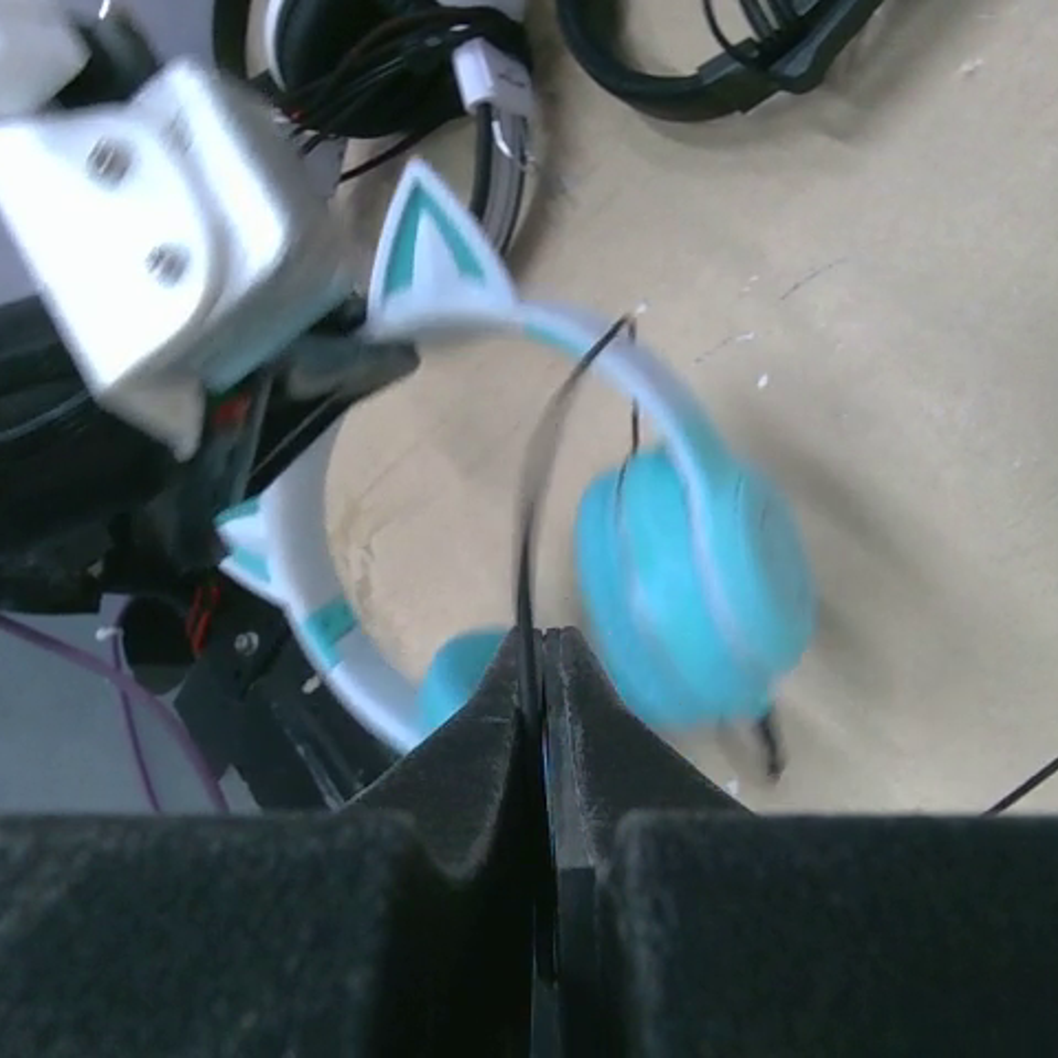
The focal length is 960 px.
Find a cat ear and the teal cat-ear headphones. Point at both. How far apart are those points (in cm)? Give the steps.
Cat ear: at (437, 281), depth ≈ 29.7 cm
Teal cat-ear headphones: at (697, 589), depth ≈ 27.2 cm
Offset across the image ≈ 12.2 cm
Depth offset = 29.7 - 27.2 = 2.5 cm
Total distance = √(offset across the image² + depth offset²) = √(12.2² + 2.5²) = 12.5 cm
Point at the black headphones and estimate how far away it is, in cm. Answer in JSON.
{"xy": [774, 65], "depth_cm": 36.4}
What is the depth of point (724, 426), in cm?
40.4
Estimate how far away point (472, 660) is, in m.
0.34
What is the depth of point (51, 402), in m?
0.22
